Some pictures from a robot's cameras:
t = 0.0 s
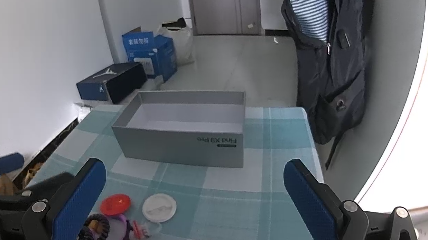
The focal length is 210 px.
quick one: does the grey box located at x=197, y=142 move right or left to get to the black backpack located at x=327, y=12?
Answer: right
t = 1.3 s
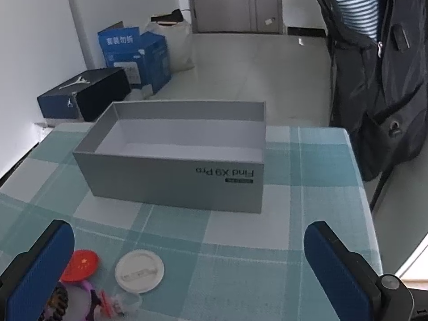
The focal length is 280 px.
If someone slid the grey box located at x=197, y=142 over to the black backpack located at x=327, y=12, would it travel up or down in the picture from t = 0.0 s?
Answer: up
